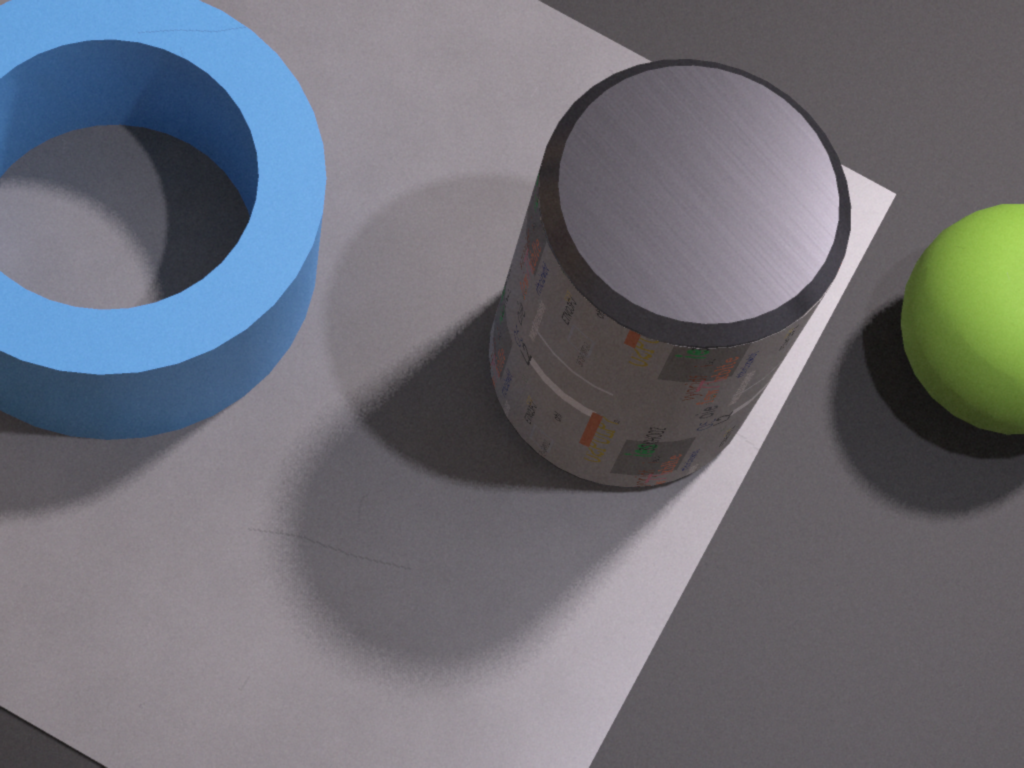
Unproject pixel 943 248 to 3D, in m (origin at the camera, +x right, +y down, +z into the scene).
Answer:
(0.115, -0.036, 0.610)

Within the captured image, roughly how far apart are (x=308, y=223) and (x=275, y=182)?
1.4cm

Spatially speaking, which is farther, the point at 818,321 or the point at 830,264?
the point at 818,321

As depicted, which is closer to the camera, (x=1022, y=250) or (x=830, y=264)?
(x=830, y=264)

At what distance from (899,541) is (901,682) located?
39mm

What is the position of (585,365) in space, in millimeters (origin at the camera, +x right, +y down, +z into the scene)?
(18, -4, 550)

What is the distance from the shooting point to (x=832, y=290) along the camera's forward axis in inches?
25.51

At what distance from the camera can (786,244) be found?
0.528 metres

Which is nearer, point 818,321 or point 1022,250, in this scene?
point 1022,250

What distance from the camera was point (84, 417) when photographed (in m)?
0.591

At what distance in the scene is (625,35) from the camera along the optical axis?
0.671 meters

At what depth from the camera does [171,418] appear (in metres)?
0.600

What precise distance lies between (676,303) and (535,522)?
4.44 inches

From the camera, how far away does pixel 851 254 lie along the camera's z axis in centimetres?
65.3

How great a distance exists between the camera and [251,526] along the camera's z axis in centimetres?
60.2

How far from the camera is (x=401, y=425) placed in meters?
0.618

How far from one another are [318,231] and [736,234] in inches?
4.63

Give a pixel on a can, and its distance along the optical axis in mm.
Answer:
(664, 269), 522 mm
